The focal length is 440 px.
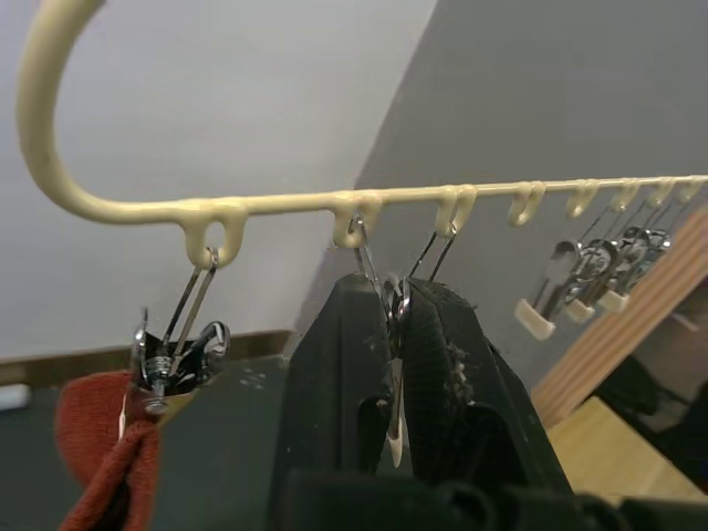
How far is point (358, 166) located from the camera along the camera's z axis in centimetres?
92.0

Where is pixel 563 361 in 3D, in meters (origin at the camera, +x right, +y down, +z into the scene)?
(0.302, 0.134, 0.620)

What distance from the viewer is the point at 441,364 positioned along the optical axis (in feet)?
0.23

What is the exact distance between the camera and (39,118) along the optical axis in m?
0.08

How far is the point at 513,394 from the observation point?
2.70 inches

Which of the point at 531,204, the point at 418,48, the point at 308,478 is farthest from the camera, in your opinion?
the point at 418,48

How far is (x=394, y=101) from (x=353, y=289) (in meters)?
0.89

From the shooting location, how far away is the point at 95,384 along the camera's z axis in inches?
5.79

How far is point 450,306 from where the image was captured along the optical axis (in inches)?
3.21

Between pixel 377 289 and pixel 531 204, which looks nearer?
pixel 377 289

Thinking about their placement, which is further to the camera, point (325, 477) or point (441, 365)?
point (441, 365)

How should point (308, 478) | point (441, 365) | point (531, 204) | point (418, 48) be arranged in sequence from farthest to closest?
point (418, 48), point (531, 204), point (441, 365), point (308, 478)

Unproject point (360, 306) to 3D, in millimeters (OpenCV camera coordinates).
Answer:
(1, 7, 79)

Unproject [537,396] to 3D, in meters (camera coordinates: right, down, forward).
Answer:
(0.275, 0.193, 0.648)

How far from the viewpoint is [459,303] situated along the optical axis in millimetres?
84

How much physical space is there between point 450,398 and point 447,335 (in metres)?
0.01

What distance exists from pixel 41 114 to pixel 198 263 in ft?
0.15

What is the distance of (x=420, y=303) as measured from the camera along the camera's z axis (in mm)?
85

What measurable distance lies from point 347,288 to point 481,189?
0.244ft

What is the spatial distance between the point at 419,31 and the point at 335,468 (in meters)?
0.90

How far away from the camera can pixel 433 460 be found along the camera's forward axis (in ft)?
0.22

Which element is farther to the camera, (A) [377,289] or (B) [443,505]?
(A) [377,289]
